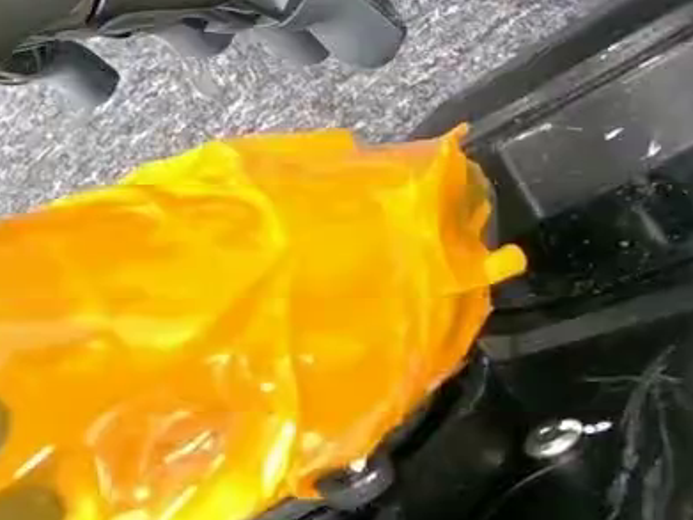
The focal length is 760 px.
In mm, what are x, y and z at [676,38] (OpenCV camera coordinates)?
(53, -37, 135)

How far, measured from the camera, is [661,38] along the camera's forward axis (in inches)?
5.42

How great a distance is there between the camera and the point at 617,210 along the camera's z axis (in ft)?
0.473

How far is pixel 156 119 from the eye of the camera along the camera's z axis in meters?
0.798

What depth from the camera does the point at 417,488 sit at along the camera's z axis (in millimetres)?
100

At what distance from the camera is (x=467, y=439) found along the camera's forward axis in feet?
0.368

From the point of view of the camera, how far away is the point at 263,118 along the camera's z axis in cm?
76.1

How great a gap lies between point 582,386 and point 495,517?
0.100 feet

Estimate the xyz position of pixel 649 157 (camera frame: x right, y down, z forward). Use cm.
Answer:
(5.0, -1.7, 13.8)

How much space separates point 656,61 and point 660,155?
1.6 cm

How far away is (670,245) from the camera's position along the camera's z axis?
0.475 feet

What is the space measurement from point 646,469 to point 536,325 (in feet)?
0.176

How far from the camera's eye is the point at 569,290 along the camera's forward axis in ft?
0.510

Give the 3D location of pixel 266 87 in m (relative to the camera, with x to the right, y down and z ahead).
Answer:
(-0.082, -0.171, 0.751)

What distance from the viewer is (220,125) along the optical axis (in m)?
0.778

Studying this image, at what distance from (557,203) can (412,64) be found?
0.582m
